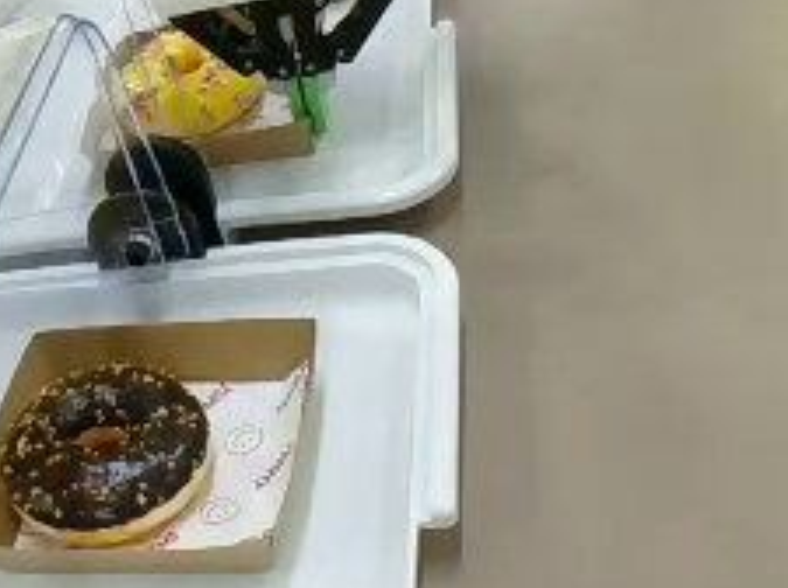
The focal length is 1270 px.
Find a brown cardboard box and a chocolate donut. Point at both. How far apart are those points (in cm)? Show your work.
Brown cardboard box: pixel (239, 351), depth ≈ 58.4 cm
Chocolate donut: pixel (106, 456), depth ≈ 54.5 cm
Difference in the image plane ≈ 7.5 cm
Depth difference = 58.4 - 54.5 = 3.9 cm
Distance = sqrt(difference in the image plane^2 + depth difference^2) = sqrt(7.5^2 + 3.9^2) = 8.5 cm
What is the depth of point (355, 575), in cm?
50.1
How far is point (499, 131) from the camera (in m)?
0.699
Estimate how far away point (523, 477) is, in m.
0.525
